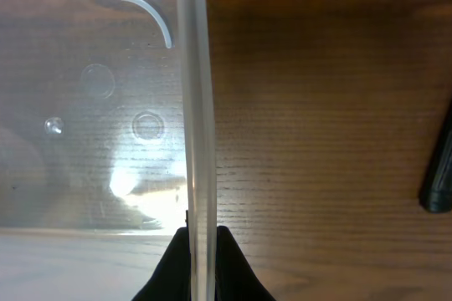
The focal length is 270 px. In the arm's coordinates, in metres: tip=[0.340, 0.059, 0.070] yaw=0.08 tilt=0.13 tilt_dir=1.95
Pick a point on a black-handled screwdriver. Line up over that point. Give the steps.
Black-handled screwdriver: pixel (448, 164)
Where the gripper would land: (205, 164)
Offset right in the picture ≈ 0.141 m
Offset up in the picture ≈ 0.007 m
Picture right, in the arm's axes = (cos(yaw), sin(yaw)) = (cos(0.08), sin(0.08)) = (0.997, 0.080)
Picture up, in the arm's axes = (-sin(yaw), cos(yaw)) = (-0.080, 0.997)
Move = offset right × picture right + offset up × picture up = 0.141 × (0.997, 0.080) + 0.007 × (-0.080, 0.997) = (0.140, 0.018) m
Target = tip + move = (0.340, 0.059) + (0.140, 0.018) = (0.480, 0.077) m
Length of the move = √(0.140² + 0.018²) = 0.141 m
Already lined up (within 0.02 m)? 0.141 ≥ 0.02, so no
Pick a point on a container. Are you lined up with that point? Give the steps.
Container: pixel (69, 76)
Where the gripper would land: (205, 164)
Offset right in the picture ≈ -0.082 m
Offset up in the picture ≈ 0.055 m
Picture right, in the arm's axes = (cos(yaw), sin(yaw)) = (cos(0.08), sin(0.08)) = (0.997, 0.080)
Picture up, in the arm's axes = (-sin(yaw), cos(yaw)) = (-0.080, 0.997)
Move = offset right × picture right + offset up × picture up = -0.082 × (0.997, 0.080) + 0.055 × (-0.080, 0.997) = (-0.086, 0.048) m
Target = tip + move = (0.340, 0.059) + (-0.086, 0.048) = (0.254, 0.107) m
Length of the move = √((-0.086)² + 0.048²) = 0.098 m
Lined up (within 0.02 m)? 0.098 ≥ 0.02, so no
